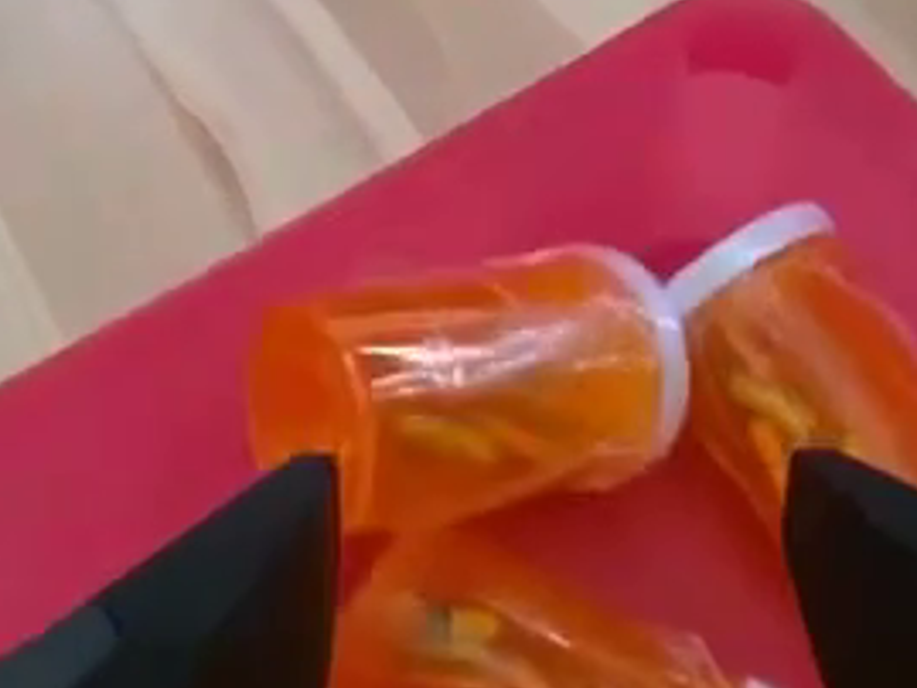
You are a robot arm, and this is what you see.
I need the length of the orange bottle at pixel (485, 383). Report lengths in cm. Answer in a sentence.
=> Physically, the orange bottle at pixel (485, 383) is about 7.4 centimetres in length.
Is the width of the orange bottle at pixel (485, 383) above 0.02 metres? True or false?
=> true
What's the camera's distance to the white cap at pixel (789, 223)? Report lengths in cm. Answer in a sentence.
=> From the lens, the white cap at pixel (789, 223) is about 20.5 centimetres away.
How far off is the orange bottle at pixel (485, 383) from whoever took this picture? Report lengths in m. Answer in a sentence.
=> The orange bottle at pixel (485, 383) sits 0.179 metres from the camera.
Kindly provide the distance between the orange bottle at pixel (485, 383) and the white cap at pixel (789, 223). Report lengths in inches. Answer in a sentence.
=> The real-world distance between the orange bottle at pixel (485, 383) and the white cap at pixel (789, 223) is approximately 2.7 inches.
